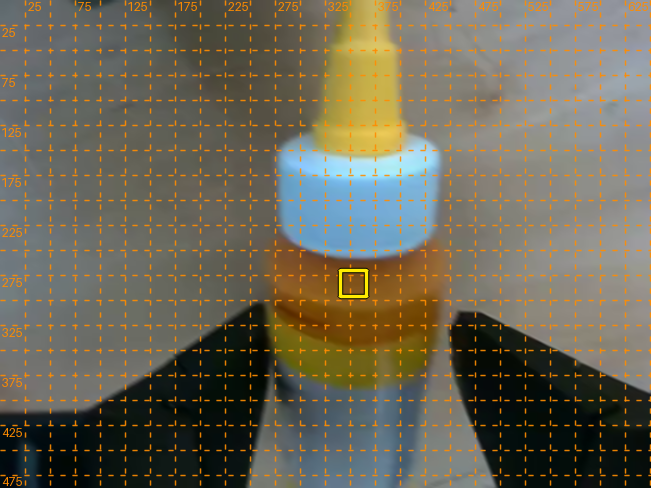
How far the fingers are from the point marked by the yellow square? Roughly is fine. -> Distance is 3 cm.
